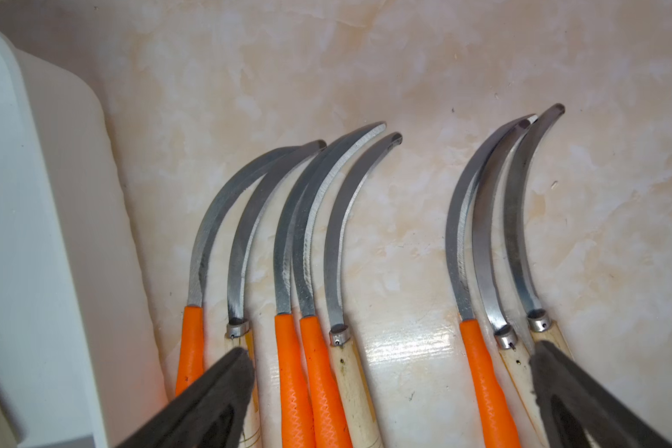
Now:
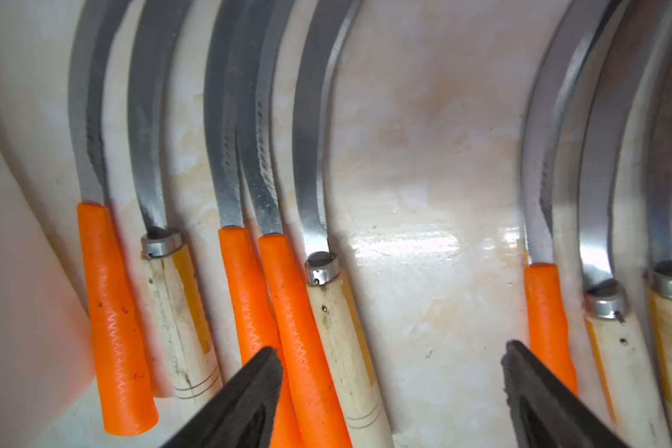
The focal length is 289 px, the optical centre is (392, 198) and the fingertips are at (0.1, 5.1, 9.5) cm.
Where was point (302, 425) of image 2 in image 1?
out of view
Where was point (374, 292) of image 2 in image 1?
[372, 352]
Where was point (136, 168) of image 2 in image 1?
[229, 280]
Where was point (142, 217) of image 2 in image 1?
[227, 312]
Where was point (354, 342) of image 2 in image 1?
[361, 386]
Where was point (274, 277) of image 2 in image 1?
[309, 344]
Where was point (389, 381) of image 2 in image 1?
[385, 424]
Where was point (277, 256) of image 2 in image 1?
[311, 330]
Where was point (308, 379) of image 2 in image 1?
[329, 423]
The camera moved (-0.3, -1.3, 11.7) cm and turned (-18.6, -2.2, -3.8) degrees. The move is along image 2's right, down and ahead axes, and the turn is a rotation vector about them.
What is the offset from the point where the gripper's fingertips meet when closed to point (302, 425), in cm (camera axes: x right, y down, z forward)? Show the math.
Same point in image 1: out of view, so can't triangulate
Depth by eye ~ 17.3 cm
Right of the camera ~ -5.4 cm
Down from the camera ~ 12.7 cm
Offset = (right, down, depth) - fingertips = (-5.4, 12.7, 17.3) - (0.1, 5.1, 9.5) = (-5.5, 7.6, 7.8) cm
If I closed now, would that point be between the fingertips? no
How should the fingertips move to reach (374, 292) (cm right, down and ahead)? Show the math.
Same point in image 1: (372, 352)
Lens distortion: small, but non-square pixels can throw off triangulation
Depth by eye ~ 16.1 cm
Right of the camera ~ -1.0 cm
Down from the camera ~ 4.9 cm
Offset = (right, down, depth) - fingertips = (-1.0, 4.9, 16.1) - (0.1, 5.1, 9.5) = (-1.1, -0.2, 6.6) cm
If I closed now, would that point be between the fingertips? no
